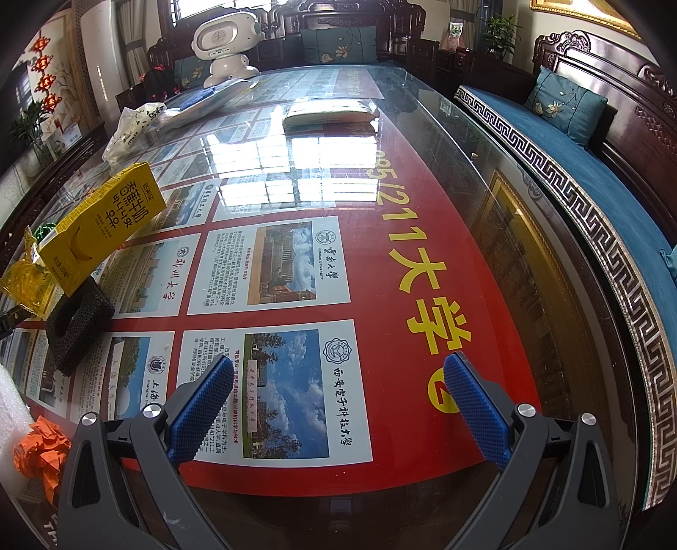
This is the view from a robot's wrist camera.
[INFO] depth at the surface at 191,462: 3.4 in.
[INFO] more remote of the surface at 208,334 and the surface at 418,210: The surface at 418,210.
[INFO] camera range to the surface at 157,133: 14.6 in.
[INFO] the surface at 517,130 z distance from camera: 23.9 in.
